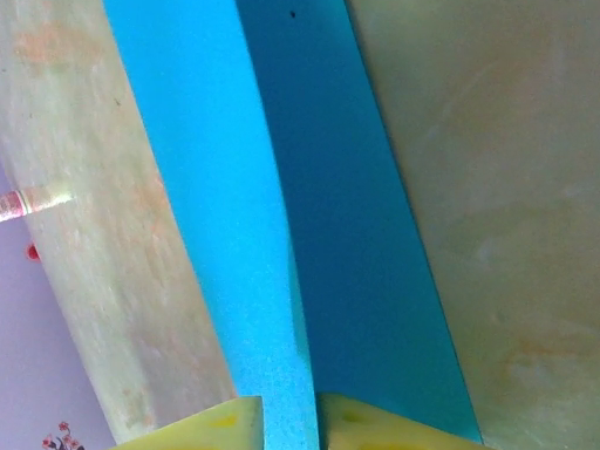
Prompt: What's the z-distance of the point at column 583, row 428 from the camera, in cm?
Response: Roughly 6.9 cm from the viewpoint.

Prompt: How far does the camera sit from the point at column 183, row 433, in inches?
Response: The point at column 183, row 433 sits about 2.9 in away.

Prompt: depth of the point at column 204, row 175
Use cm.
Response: I'd estimate 12.8 cm.

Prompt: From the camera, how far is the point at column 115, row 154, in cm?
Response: Close to 19.5 cm.

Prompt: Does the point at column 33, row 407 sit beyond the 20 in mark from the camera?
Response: Yes

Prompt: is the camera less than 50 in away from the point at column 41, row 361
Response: Yes

